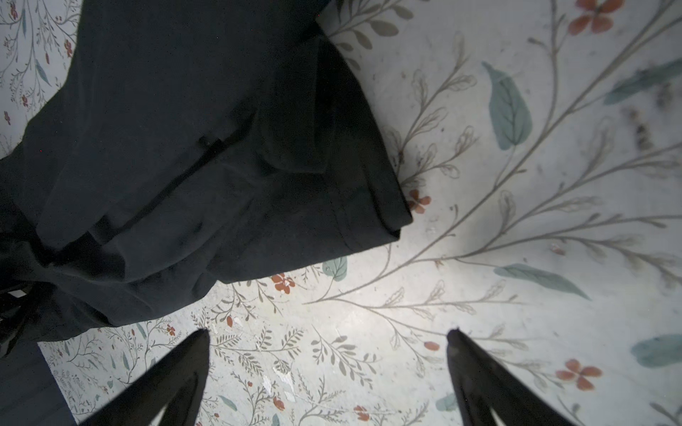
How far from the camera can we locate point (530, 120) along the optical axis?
96mm

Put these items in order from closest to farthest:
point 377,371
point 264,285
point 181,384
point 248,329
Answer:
point 181,384, point 377,371, point 264,285, point 248,329

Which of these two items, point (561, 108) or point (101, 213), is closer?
point (561, 108)

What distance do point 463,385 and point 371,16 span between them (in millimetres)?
148

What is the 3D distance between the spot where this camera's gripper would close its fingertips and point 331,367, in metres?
0.097

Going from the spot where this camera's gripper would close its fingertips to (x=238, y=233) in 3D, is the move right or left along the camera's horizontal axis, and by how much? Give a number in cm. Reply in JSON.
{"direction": "left", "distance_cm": 6.0}

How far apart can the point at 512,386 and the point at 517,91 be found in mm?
98

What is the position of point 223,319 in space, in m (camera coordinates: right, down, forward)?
(-0.094, 0.094, 0.214)

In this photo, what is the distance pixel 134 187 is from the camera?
7.26 inches

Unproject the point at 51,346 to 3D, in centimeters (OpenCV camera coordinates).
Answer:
(-56.1, 26.5, 48.2)

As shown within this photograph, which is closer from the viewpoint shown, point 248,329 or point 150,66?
point 150,66

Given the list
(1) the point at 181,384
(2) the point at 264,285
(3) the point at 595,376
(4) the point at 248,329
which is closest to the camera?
(1) the point at 181,384

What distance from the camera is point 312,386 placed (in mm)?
185

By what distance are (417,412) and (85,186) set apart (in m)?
0.300

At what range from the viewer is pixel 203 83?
130mm

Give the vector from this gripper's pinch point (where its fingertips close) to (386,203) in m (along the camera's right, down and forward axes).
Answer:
(0.031, -0.052, 0.029)

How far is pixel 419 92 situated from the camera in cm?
11.1

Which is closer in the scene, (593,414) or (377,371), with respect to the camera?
(593,414)

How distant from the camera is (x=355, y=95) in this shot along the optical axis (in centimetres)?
11.9

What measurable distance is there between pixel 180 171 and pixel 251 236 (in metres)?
0.065

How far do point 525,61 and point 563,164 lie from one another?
4.1cm

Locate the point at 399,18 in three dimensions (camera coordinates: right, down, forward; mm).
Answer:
(32, -80, 108)

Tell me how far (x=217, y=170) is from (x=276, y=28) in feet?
0.267

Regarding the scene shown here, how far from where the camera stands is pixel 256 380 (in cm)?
21.4

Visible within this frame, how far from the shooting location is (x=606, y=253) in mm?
95

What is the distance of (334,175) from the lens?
5.14 inches

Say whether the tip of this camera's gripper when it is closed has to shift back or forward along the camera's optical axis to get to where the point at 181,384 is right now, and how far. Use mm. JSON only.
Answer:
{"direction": "back", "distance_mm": 17}
